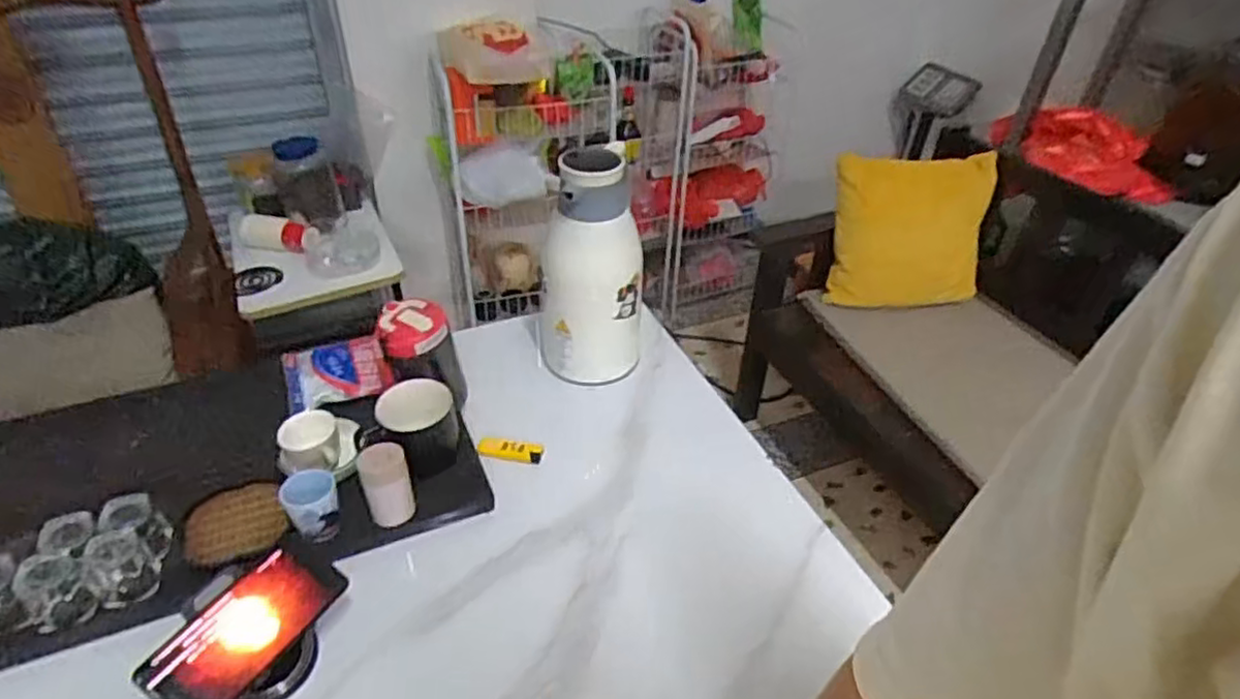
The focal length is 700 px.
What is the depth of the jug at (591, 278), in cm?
96.2
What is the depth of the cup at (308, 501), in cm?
74.8
